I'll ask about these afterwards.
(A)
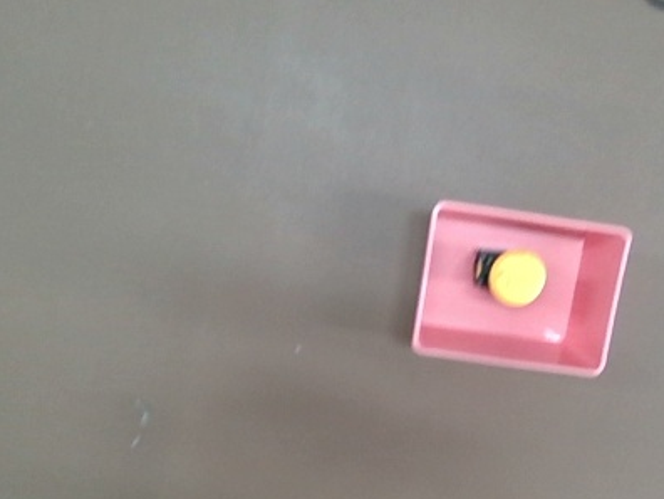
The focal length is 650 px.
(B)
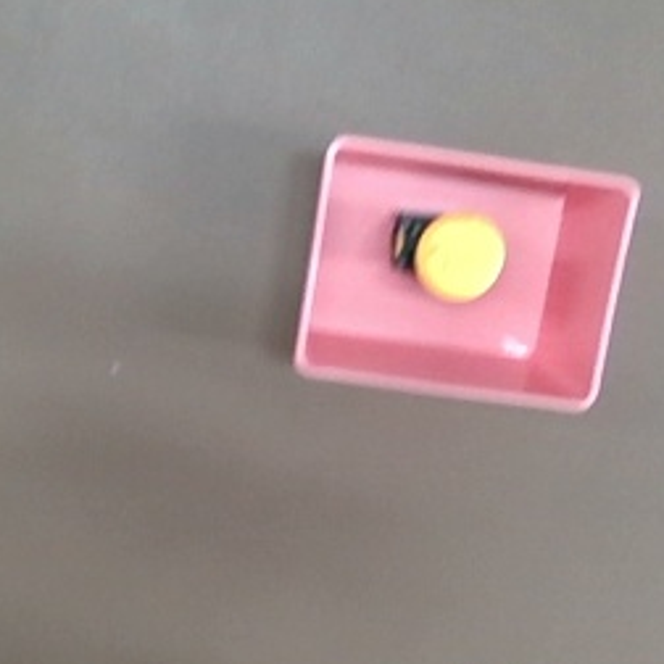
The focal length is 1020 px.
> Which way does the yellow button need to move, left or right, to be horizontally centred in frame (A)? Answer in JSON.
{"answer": "left"}
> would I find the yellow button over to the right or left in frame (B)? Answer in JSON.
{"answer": "right"}
